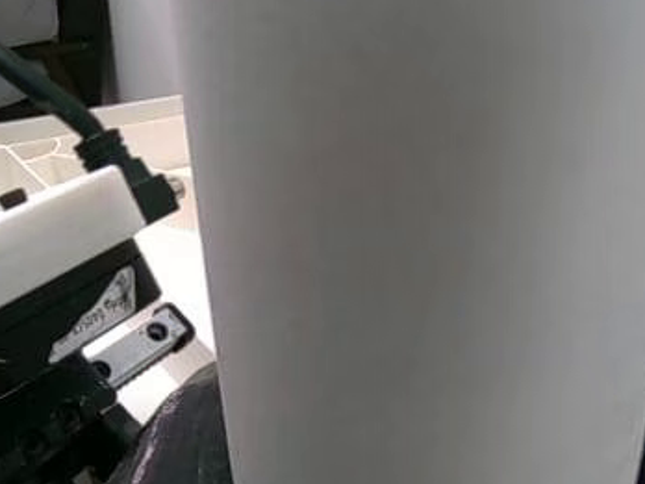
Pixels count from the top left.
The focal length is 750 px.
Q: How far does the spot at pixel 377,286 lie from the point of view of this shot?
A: Around 52 millimeters.
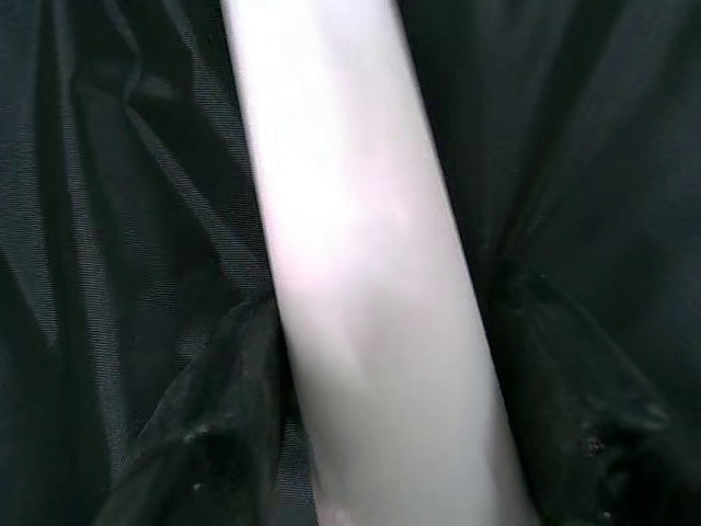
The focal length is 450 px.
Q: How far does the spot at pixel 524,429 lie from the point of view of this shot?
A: Around 70 millimeters.
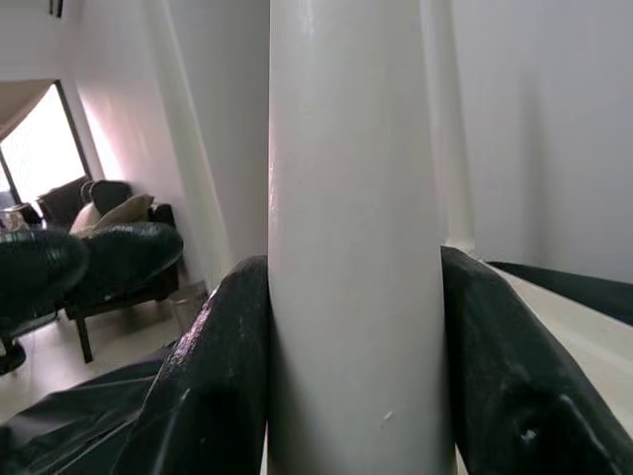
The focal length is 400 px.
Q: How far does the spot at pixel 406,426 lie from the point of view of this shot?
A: Around 63 millimeters.
